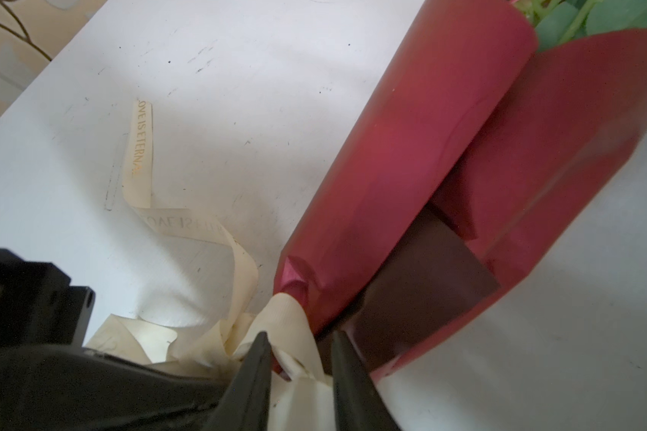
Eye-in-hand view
[request] Left/right offset of the shiny red wrapping sheet seen at (x=420, y=155) with respect to the end effector? Answer in a sentence.
[reply] My estimate is 5.4 cm to the right.
[request] In which lateral direction, left or right, does the cream printed ribbon seen at (x=141, y=155) sit relative to the gripper? Tell me briefly.
[reply] Left!
[request] Is the cream printed ribbon seen at (x=141, y=155) beyond where the jaws end up after a 10 cm advance along their pointing direction?
[reply] yep
[request] The shiny red wrapping sheet seen at (x=420, y=155) — depth? Tell me briefly.
[reply] Approximately 11.1 cm.
